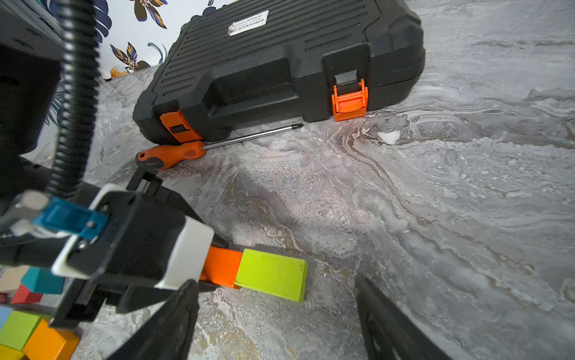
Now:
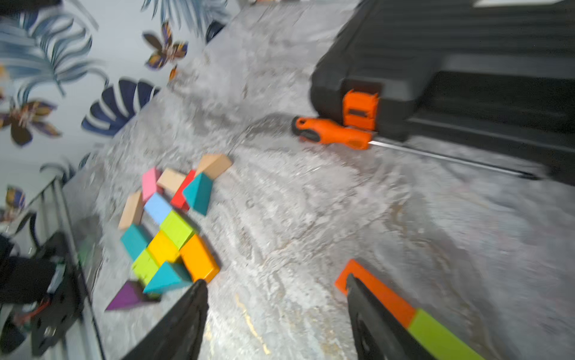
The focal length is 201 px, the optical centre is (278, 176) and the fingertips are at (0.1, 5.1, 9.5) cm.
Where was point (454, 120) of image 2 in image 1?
[233, 107]
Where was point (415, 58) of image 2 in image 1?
[196, 76]
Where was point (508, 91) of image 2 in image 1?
[255, 79]
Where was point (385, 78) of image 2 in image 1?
[177, 96]
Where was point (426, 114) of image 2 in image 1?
[218, 110]
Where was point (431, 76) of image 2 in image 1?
[209, 84]
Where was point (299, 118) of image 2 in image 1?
[139, 153]
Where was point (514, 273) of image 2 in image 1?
[301, 189]
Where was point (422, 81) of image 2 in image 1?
[202, 89]
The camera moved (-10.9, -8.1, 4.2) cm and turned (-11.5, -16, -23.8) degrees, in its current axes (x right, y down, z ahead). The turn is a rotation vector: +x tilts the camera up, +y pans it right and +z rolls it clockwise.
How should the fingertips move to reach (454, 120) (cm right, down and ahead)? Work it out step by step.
Match in image 1: (233, 107)
Lens distortion: small
Without the rotation = (233, 107) rotated by (11.5, 16, 23.8) degrees = (330, 57)
Disparity in x = 330 - 454 = -124 px
Pixels from centre = 330 - 278 = 52 px
Depth = (focal length * move right - pixels from centre * move ahead) / disparity = (201 * (-10.9) - 52 * 4.2) / (-124) = (-2190.9 - 218.4) / (-124) = -2409.3 / (-124) = 19.4 cm
Right of the camera: about 17.0 cm
Down from the camera: about -5.0 cm
Offset = (right, down, depth) - fingertips = (17.0, -5.0, 19.4) - (0.1, 5.1, 9.5) = (16.9, -10.1, 9.9) cm
Would closing now pinch that exact spot? no
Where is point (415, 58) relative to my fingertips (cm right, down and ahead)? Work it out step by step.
Match in image 1: (196, 76)
Lens distortion: small
Without the rotation = (196, 76) rotated by (11.5, 16, 23.8) degrees = (307, 10)
Disparity in x = 307 - 415 = -108 px
Pixels from centre = 307 - 278 = 29 px
Depth = (focal length * move right - pixels from centre * move ahead) / disparity = (201 * (-10.9) - 29 * 4.2) / (-108) = (-2190.9 - 121.8) / (-108) = -2312.7 / (-108) = 21.4 cm
Right of the camera: about 14.7 cm
Down from the camera: about -11.7 cm
Offset = (right, down, depth) - fingertips = (14.7, -11.7, 21.4) - (0.1, 5.1, 9.5) = (14.6, -16.8, 11.9) cm
Would closing now pinch that exact spot? no
